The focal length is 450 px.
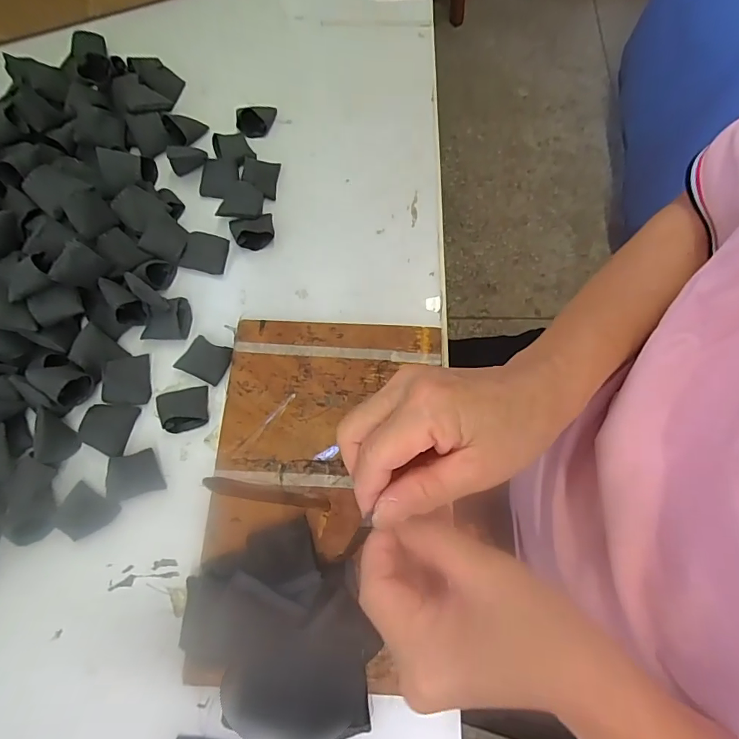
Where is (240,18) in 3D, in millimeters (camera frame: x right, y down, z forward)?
(-150, -407, 522)

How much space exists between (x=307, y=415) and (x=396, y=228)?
0.204 m

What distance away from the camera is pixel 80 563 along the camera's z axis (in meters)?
0.339

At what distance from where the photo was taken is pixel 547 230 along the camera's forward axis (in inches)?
52.00

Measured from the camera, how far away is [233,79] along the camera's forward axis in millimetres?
510

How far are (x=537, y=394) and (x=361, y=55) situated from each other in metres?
0.478

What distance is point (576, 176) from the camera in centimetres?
136.3

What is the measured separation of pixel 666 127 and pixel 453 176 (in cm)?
54.9

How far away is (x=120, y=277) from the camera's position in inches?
15.36

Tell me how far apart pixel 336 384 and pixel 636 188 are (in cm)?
130.2

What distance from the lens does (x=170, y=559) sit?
0.342 metres

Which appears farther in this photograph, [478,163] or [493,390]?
[478,163]

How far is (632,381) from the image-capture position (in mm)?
250

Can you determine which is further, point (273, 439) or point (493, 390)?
point (273, 439)

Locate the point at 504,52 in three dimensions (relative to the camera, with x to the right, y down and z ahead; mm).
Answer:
(444, -1038, 1481)

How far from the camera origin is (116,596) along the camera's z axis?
13.10 inches

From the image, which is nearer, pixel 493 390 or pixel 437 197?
pixel 493 390

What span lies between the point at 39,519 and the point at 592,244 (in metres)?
1.385

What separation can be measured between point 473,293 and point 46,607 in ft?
3.714

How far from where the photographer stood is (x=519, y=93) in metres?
1.489

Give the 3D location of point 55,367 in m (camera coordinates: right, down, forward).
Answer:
(-0.253, -0.002, 0.363)

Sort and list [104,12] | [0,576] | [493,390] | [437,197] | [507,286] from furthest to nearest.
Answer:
[507,286] > [104,12] > [437,197] > [0,576] > [493,390]

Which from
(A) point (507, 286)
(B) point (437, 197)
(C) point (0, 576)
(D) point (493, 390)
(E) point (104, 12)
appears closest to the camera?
(D) point (493, 390)
